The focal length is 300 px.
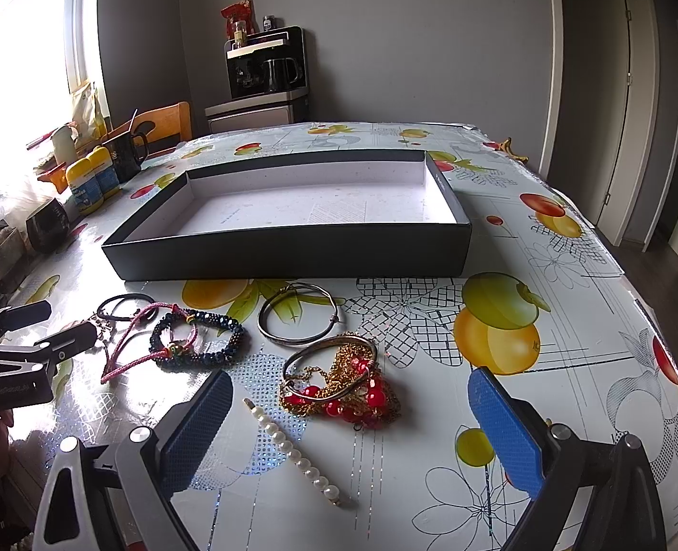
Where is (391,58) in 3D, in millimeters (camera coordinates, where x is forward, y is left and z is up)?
(1107, -238, 1037)

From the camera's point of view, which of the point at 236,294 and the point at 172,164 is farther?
the point at 172,164

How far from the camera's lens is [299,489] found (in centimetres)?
9.6

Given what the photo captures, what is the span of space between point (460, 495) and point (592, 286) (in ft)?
0.628

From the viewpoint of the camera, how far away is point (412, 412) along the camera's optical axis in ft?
0.396

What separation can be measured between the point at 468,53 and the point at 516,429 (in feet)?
5.134

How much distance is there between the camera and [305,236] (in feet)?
0.579

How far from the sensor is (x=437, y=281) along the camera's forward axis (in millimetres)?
188

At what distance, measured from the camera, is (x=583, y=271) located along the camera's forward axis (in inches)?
7.22

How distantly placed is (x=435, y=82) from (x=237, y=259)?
1.430 m

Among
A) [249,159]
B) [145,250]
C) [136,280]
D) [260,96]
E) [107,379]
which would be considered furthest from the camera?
[260,96]

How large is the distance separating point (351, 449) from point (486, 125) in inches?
62.51

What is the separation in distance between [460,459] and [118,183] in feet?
2.313

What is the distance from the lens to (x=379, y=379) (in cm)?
12.1

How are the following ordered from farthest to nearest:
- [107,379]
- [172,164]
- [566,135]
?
[566,135]
[172,164]
[107,379]

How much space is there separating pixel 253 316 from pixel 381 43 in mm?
1455

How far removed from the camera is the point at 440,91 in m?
1.167

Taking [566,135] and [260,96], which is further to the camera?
[566,135]

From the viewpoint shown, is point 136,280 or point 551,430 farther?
point 136,280

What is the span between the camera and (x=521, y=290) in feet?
0.568

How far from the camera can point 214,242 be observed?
184 mm

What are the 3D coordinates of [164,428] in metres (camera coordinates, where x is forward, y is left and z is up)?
(0.067, 0.052, -0.044)

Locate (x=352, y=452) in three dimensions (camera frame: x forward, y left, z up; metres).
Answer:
(0.108, -0.005, -0.074)
